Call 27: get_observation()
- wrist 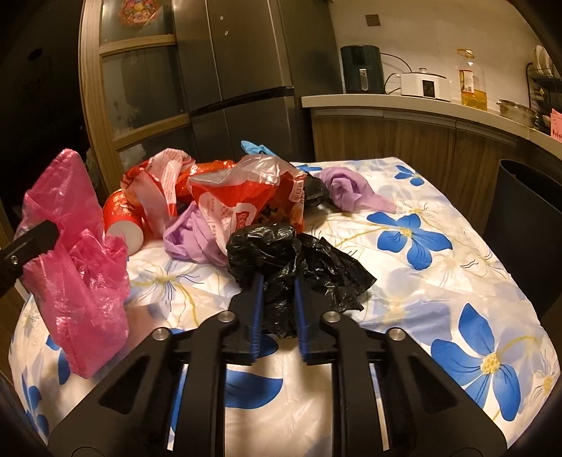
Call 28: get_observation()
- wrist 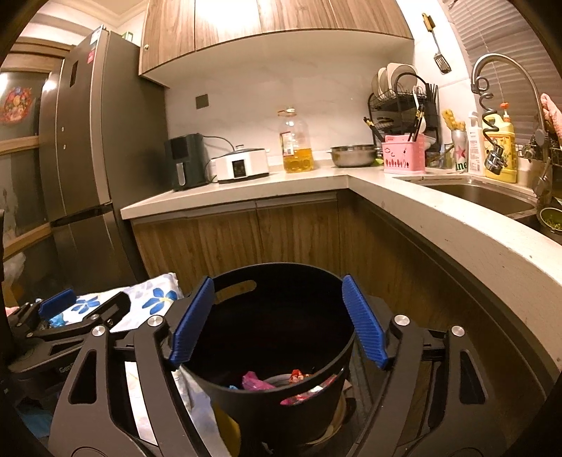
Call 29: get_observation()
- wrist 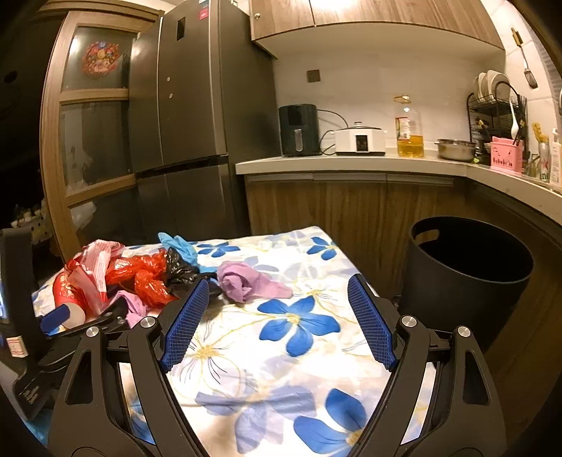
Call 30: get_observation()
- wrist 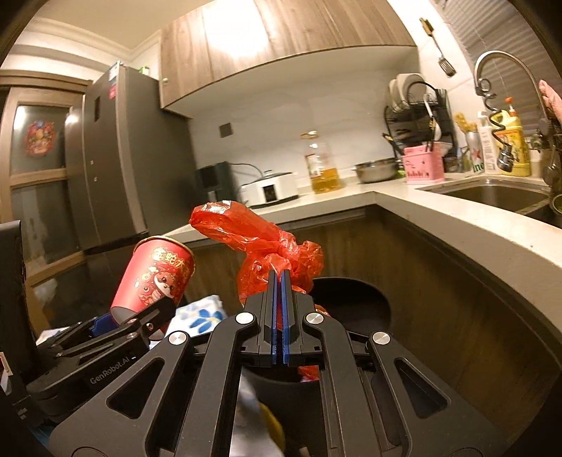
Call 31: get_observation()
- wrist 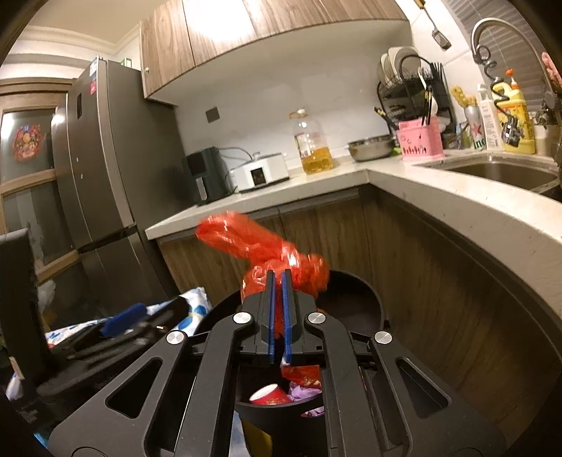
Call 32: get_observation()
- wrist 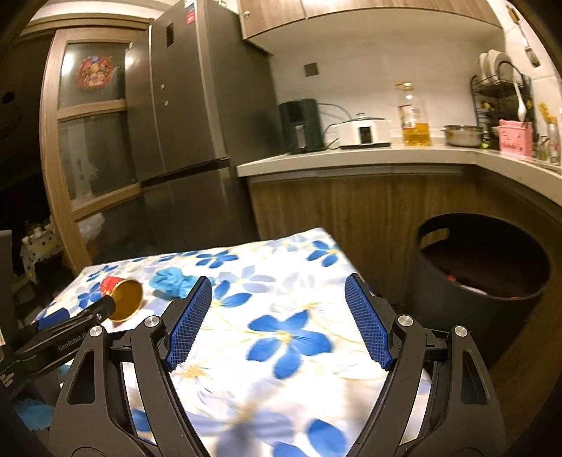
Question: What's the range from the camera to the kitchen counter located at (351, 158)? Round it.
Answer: Roughly 71 cm.

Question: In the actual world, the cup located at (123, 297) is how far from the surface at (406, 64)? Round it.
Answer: Roughly 158 cm.

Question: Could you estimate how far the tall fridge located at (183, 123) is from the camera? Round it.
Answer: Roughly 80 cm.

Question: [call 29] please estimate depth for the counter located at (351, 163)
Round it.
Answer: Roughly 74 cm.

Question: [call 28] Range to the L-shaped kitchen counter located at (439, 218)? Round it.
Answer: Roughly 21 cm.

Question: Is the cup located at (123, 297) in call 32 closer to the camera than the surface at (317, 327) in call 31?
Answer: No.

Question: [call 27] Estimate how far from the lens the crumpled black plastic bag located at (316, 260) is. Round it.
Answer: Roughly 13 cm.

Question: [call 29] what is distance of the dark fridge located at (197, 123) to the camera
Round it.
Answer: Roughly 79 cm.

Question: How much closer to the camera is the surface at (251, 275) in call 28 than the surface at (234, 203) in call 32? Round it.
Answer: 56 cm.

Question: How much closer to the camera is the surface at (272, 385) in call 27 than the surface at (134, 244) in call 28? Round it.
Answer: 76 cm.

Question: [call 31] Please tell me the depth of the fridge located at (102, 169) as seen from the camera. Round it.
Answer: Roughly 69 cm.

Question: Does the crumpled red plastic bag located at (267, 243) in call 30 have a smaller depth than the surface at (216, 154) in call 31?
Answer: Yes.

